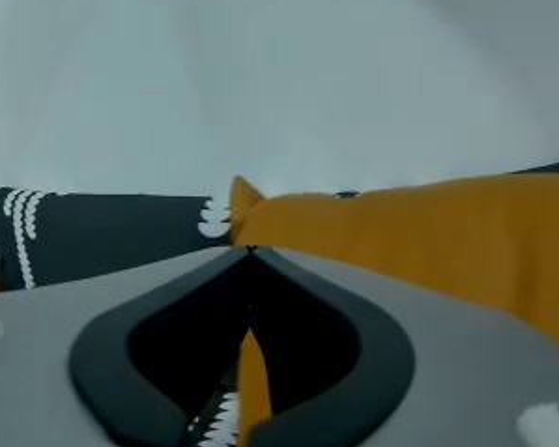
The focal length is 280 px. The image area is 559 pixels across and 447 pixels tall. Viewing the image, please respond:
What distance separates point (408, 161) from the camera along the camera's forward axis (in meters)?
0.380

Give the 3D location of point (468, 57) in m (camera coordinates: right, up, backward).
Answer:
(0.251, 0.192, -0.284)

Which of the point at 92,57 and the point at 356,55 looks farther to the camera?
the point at 92,57

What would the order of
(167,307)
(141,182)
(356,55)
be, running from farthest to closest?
(141,182) > (356,55) > (167,307)

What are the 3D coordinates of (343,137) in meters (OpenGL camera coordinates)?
(0.092, 0.118, -0.385)

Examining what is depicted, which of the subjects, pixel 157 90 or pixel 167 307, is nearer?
pixel 167 307

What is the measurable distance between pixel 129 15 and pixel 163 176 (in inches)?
11.88

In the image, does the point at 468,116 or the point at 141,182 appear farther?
the point at 141,182

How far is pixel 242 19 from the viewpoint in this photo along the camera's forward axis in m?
0.327

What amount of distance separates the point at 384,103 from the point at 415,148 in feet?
0.256

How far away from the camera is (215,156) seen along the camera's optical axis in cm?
44.9

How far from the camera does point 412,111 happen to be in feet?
1.119

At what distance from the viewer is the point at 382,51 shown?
309 millimetres

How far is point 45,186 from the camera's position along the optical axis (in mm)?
621

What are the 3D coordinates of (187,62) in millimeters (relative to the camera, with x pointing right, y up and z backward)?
(-147, 246, -379)

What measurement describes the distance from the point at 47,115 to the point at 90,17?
27.1cm

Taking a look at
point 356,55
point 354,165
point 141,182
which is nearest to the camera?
point 356,55

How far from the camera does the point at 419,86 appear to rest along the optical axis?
0.321 m

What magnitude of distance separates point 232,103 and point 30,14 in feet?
1.887

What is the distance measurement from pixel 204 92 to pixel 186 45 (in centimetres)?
8.3

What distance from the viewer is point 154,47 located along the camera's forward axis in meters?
0.377

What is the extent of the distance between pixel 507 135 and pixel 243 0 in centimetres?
42.3

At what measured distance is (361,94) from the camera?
0.347 metres
